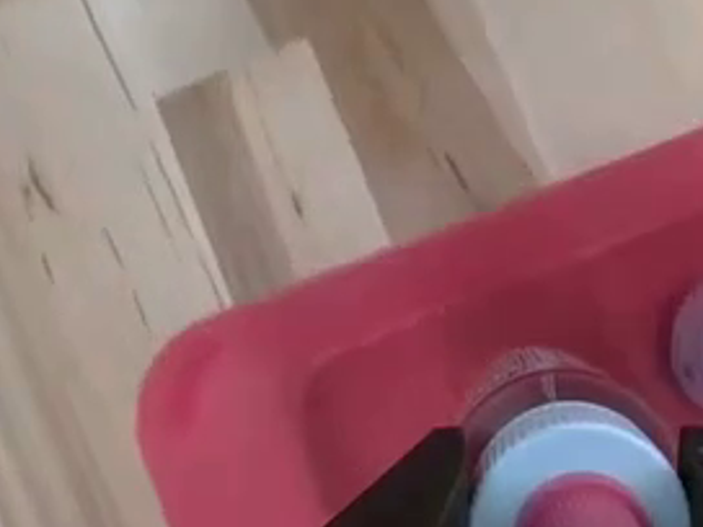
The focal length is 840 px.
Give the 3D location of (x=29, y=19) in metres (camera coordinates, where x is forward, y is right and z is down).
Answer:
(0.248, -0.085, -0.065)

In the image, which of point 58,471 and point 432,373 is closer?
point 432,373

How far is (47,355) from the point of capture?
0.237 metres

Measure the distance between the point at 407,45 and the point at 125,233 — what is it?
9.0 centimetres

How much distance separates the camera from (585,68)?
21.5cm

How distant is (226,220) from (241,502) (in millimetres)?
76

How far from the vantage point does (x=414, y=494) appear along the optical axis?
3.27 inches

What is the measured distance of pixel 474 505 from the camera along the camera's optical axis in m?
0.095

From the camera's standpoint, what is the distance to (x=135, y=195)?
0.237 m

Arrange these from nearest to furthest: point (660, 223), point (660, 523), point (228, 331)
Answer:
point (660, 523)
point (228, 331)
point (660, 223)

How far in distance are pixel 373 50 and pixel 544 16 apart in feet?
0.150

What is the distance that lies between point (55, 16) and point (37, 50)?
0.010 meters

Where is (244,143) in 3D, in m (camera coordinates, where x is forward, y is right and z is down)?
(0.232, -0.027, -0.031)

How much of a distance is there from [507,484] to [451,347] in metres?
0.118

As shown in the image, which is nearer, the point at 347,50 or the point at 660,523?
the point at 660,523

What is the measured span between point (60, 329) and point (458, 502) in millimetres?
175

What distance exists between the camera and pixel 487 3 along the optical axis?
8.76 inches

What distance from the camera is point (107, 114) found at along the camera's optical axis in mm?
241

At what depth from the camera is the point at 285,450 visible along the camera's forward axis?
0.716 feet

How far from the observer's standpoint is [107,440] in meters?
0.231

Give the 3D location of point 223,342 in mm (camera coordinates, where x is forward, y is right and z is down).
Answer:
(163, -23, 15)

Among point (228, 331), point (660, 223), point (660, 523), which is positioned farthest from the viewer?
point (660, 223)
